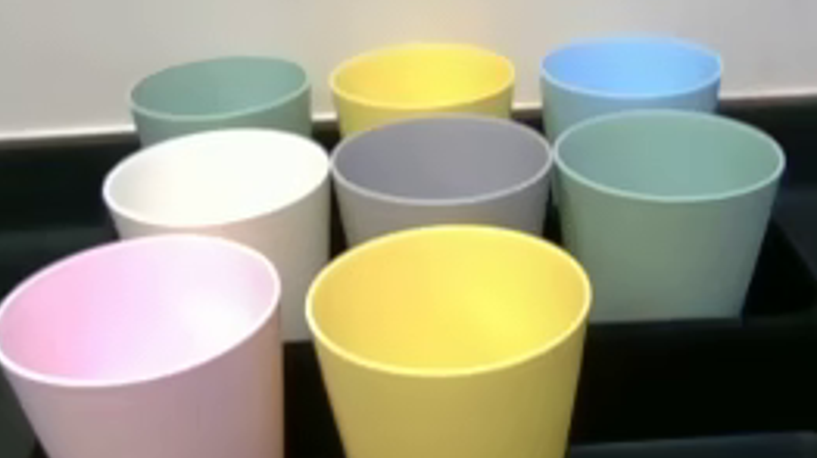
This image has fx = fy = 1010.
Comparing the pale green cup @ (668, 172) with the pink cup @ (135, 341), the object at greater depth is the pale green cup.
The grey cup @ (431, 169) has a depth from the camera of 14.9 in.
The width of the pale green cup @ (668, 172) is 2.6 in.
